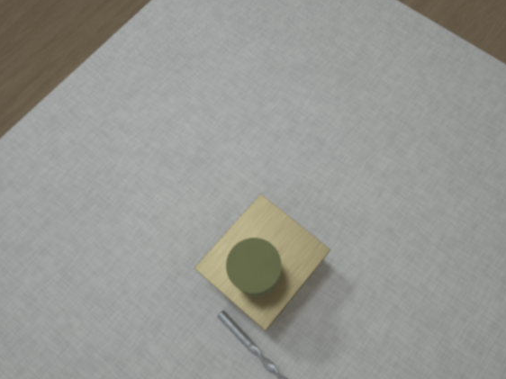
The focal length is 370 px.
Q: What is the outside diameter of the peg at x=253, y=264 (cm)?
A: 3.7
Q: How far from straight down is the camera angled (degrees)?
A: 20
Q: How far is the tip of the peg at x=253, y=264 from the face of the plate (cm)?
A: 4.5
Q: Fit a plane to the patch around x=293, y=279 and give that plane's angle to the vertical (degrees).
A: 90
